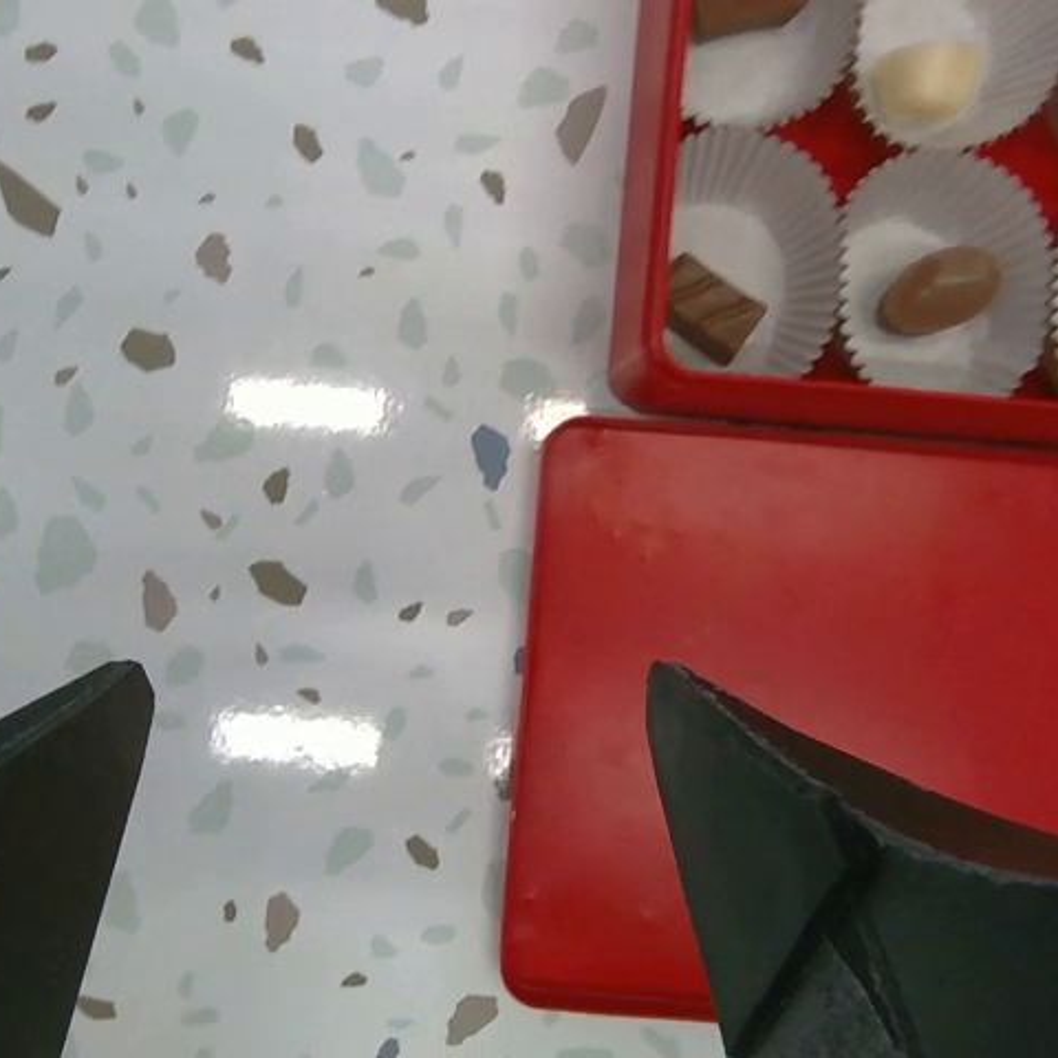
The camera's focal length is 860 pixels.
<question>How wide do my fingers need to spread to hold the oval brown chocolate near column 948, row 285? Measure in centimeters.</question>
<answer>2.4</answer>
